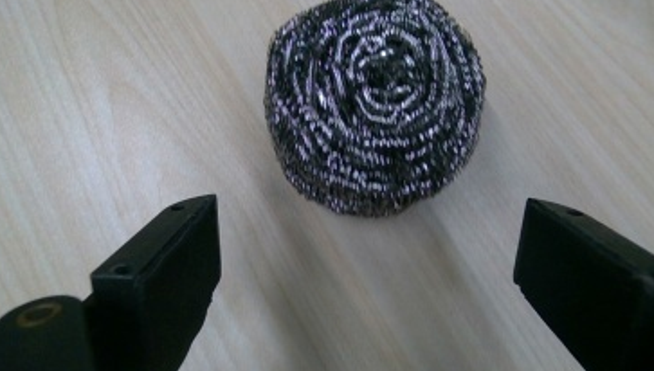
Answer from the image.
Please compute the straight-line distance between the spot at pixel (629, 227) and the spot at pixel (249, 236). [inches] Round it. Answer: 5in
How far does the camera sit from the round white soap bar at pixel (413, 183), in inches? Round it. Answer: No round white soap bar in view, so I can't say.
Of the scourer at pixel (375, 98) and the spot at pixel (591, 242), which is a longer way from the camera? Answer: The scourer at pixel (375, 98)
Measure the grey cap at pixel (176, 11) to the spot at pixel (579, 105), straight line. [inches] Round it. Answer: There isn't a grey cap in this view.
